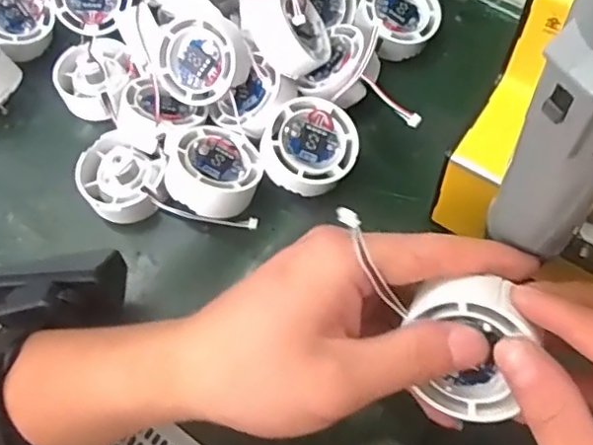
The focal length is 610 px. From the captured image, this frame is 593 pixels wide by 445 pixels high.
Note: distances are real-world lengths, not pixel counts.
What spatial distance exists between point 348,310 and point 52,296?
151 mm

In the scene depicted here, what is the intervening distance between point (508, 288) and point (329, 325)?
0.232 feet

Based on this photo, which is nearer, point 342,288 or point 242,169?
point 342,288

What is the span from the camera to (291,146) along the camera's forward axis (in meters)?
0.354

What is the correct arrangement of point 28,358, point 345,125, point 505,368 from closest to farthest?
point 505,368 < point 28,358 < point 345,125

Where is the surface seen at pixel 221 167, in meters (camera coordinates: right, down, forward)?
(-0.045, -0.034, 0.358)

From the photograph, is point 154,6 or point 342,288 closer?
point 342,288

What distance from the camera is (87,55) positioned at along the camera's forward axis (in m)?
0.401

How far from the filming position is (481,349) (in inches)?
9.37

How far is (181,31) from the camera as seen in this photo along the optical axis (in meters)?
0.361

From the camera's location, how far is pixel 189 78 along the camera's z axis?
0.367 metres

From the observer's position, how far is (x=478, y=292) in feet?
0.791

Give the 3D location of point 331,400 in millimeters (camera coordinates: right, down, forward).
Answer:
(12, 62, 229)

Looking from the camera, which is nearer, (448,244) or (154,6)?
(448,244)

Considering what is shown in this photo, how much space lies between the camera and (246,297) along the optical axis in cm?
24.9

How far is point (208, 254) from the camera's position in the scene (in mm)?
373

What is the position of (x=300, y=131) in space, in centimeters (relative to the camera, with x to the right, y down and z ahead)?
(0.2, -5.5, 35.7)

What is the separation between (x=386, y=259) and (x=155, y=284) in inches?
6.90

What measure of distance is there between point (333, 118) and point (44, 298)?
18.6 centimetres

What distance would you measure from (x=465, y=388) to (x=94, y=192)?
0.791 feet

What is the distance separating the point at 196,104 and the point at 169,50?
3.7 centimetres

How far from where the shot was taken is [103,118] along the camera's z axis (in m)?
0.404

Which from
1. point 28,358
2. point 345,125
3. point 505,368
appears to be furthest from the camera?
point 345,125
